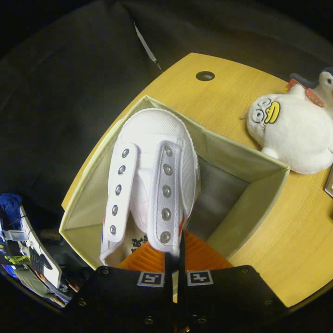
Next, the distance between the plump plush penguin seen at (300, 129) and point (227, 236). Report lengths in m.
0.220 m or so.
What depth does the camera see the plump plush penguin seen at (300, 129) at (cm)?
16.3 cm from the camera.
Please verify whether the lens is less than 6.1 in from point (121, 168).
yes
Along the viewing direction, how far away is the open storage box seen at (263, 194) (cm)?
Depth: 14.2 cm.
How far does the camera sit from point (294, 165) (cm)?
I'd say 19.5 cm.
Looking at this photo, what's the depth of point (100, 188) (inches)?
That's 8.7 in.
